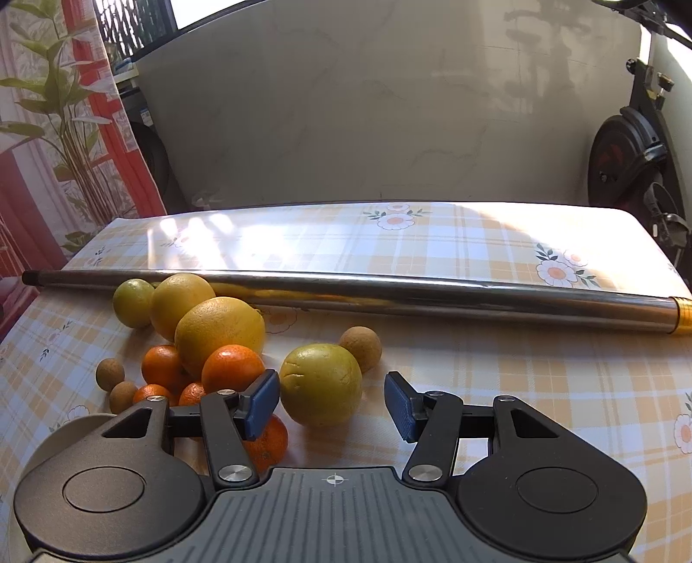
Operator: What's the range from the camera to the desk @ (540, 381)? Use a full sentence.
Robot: The distance from the camera to the desk @ (540, 381) is 17.2 cm.
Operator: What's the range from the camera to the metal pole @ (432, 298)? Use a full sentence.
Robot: The distance from the camera to the metal pole @ (432, 298) is 21.6 cm.
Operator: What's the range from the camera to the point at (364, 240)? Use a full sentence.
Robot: The distance from the camera to the point at (364, 240) is 33.7 cm.
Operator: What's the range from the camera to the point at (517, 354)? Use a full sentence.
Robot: The distance from the camera to the point at (517, 354) is 19.1 cm.
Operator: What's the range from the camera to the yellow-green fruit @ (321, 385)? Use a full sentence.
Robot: The distance from the camera to the yellow-green fruit @ (321, 385) is 15.2 cm.
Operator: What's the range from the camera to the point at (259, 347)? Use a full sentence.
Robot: The distance from the camera to the point at (259, 347) is 21.3 cm.
